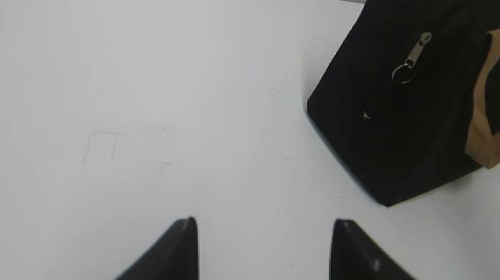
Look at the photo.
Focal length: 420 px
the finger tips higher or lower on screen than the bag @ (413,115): lower
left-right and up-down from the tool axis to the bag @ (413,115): 13.5 centimeters right and 4.3 centimeters down
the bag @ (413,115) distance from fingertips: 30.0 centimeters
